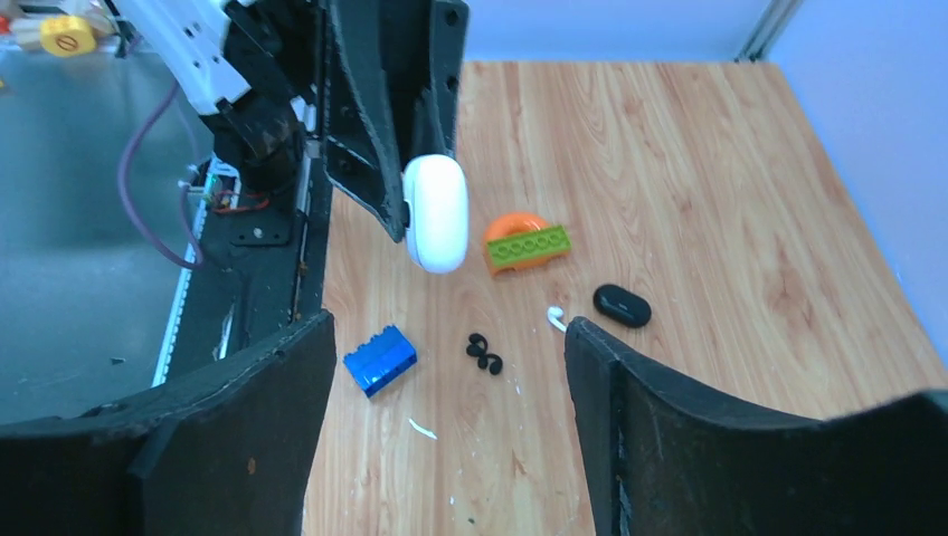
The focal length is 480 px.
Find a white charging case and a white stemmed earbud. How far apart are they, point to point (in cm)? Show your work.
White charging case: at (433, 181), depth ≈ 20.1 cm
White stemmed earbud: at (555, 313), depth ≈ 54.5 cm
Difference in the image plane ≈ 14.4 cm
Depth difference = 54.5 - 20.1 = 34.4 cm
Straight-line distance = √(difference in the image plane² + depth difference²) = √(14.4² + 34.4²) = 37.3 cm
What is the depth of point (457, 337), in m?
0.529
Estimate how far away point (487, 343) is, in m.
0.521
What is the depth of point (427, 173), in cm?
20.2
